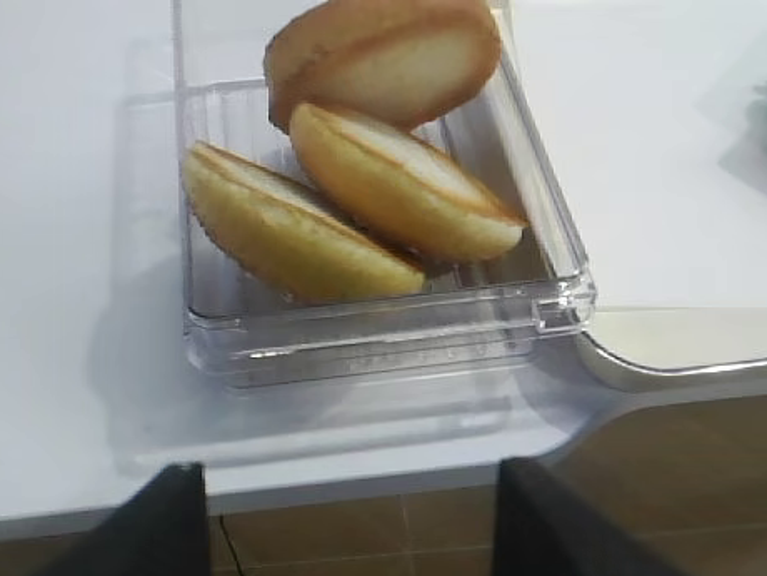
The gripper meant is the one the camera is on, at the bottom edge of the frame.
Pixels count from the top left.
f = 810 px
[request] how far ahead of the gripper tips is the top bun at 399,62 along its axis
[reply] 0.219 meters
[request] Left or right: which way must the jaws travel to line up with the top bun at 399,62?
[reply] right
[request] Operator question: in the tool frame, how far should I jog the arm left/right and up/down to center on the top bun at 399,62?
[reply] right by 0.022 meters and up by 0.063 meters
